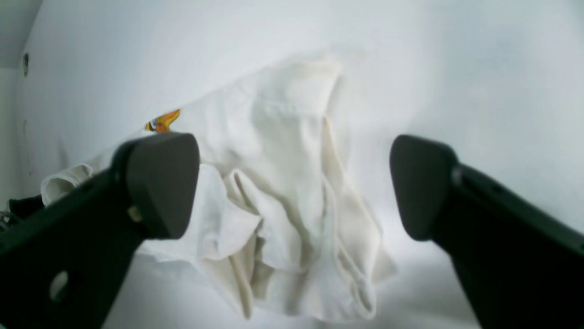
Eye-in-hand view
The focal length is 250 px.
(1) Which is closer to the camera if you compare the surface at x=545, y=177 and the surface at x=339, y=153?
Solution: surface at x=545, y=177
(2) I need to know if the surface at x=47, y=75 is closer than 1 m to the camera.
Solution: Yes
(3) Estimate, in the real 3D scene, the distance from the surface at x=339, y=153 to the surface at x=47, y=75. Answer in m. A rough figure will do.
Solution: 0.69
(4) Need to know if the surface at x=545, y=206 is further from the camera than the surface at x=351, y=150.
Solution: No
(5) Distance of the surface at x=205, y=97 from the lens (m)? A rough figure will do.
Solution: 0.24
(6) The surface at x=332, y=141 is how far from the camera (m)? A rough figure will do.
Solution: 0.18
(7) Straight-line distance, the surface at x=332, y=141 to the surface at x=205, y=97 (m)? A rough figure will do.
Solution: 0.14
